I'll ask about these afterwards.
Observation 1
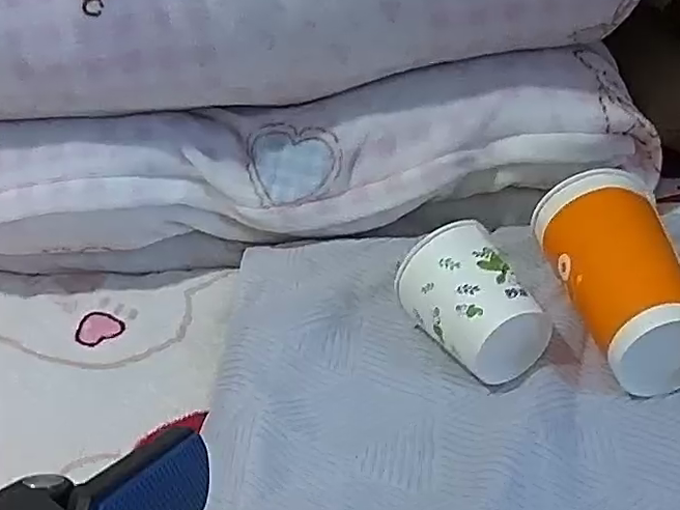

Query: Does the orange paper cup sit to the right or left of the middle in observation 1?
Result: right
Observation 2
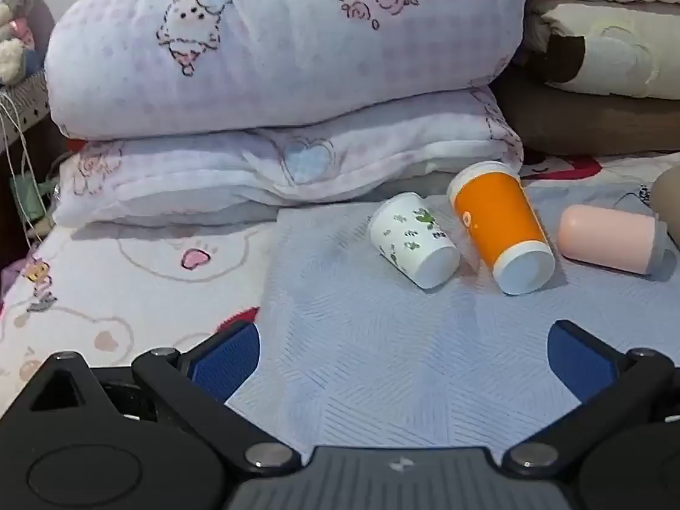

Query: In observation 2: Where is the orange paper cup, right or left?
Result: right
